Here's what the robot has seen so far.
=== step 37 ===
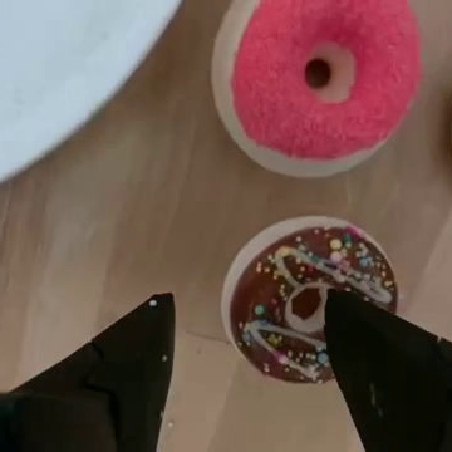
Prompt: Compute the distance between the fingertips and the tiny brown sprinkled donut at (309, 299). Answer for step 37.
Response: Approx. 17 millimeters

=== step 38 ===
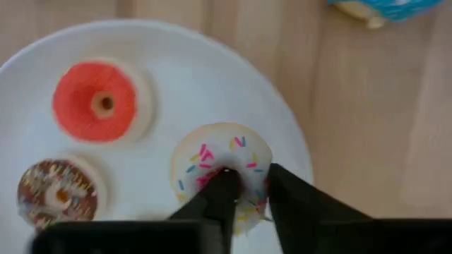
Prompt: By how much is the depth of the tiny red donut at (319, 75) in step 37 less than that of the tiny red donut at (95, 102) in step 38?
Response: 22 millimeters

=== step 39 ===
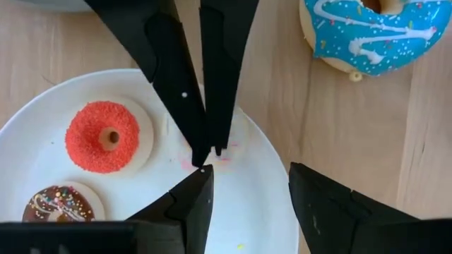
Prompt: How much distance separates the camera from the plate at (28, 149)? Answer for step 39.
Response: Approx. 144 millimeters

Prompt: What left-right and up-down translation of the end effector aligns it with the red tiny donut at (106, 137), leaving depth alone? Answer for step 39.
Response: Left 83 millimeters, then up 4 millimeters

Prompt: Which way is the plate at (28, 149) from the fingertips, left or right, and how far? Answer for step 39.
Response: Left 138 millimeters

